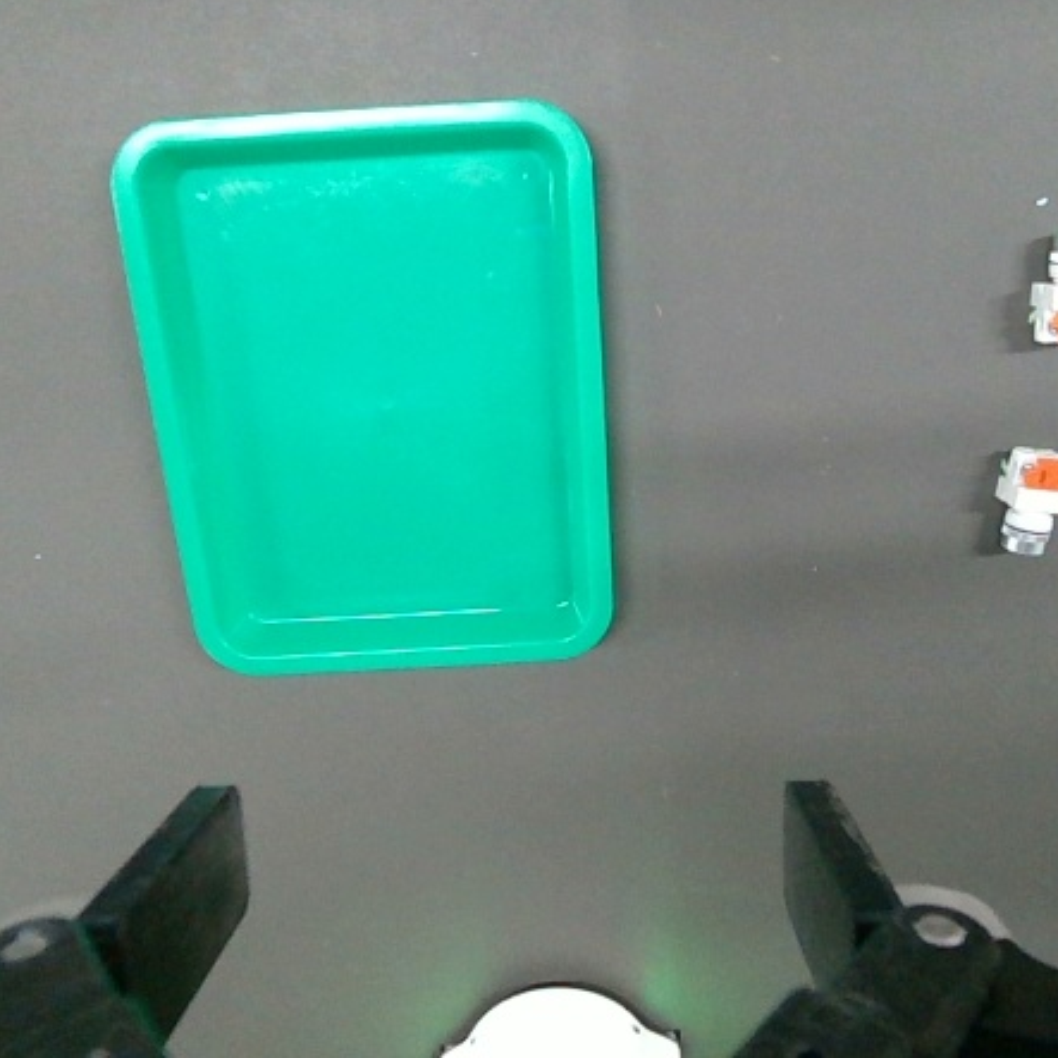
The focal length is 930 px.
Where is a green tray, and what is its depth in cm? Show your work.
Location: (364, 287)
Edges: (348, 113), (381, 668)
Size in pixels = √((381 - 348)² + (668 - 113)²) = 556 px
Physical size ≈ 33.1 cm
Distance = focal length · physical size / size in pixels = 930 · 33.1 / 556 = 55.4 cm
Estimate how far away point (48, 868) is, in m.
0.667
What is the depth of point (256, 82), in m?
0.514
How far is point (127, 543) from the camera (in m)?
0.594
